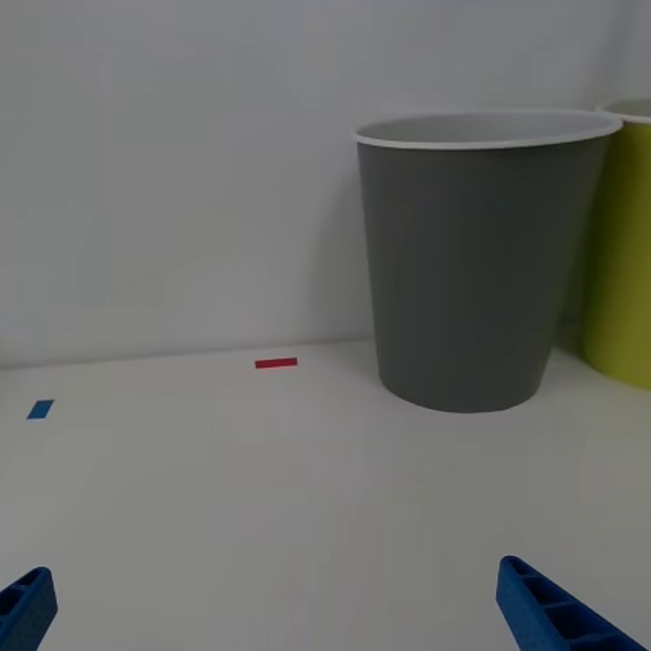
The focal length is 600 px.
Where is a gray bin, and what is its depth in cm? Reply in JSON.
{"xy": [477, 268], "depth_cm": 44.8}
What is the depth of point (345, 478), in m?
0.46
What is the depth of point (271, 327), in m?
0.67
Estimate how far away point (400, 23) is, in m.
0.53
